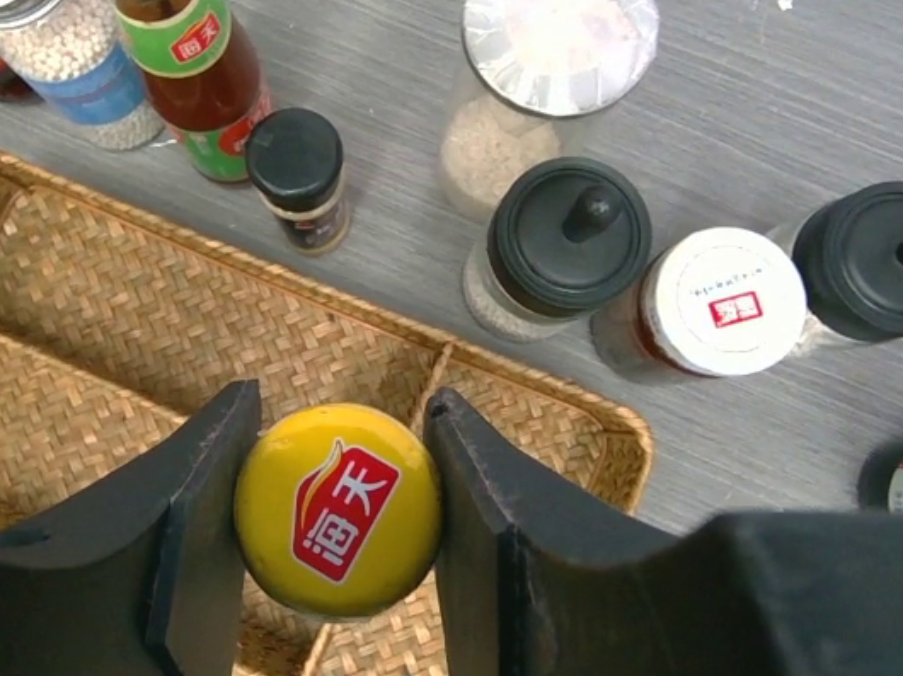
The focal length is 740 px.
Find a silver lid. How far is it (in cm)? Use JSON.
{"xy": [559, 12], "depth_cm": 25.5}
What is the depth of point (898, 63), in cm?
40.9
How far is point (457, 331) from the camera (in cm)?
39.5
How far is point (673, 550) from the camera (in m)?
0.041
